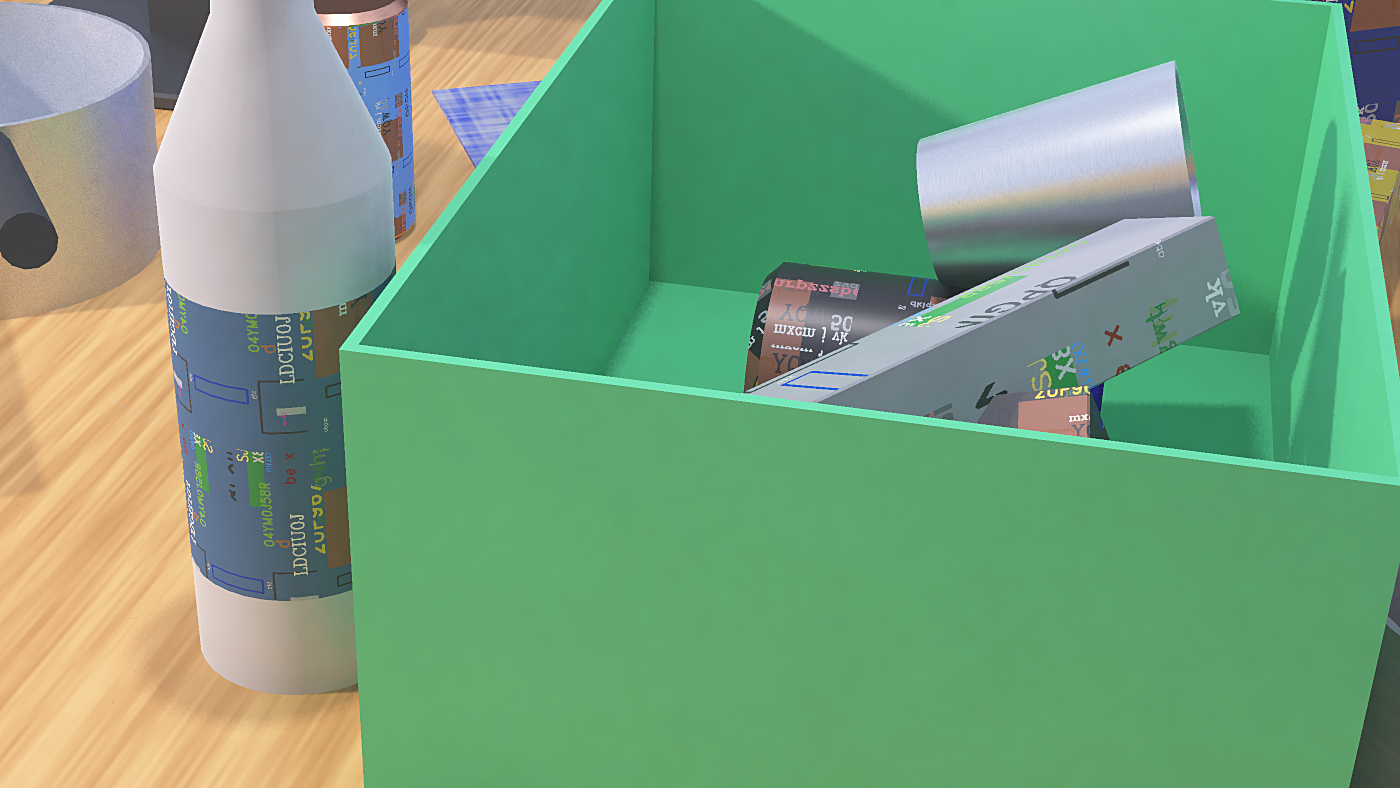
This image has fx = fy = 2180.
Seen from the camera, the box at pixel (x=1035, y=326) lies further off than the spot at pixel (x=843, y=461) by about 9.2 centimeters.
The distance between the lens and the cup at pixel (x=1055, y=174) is 81.1 centimeters.
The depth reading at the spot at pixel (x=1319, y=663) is 61.0 centimeters.
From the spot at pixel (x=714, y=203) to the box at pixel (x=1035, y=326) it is 34.0 centimeters.
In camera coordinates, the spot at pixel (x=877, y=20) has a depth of 96.1 centimeters.
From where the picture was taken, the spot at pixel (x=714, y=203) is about 102.0 centimeters away.
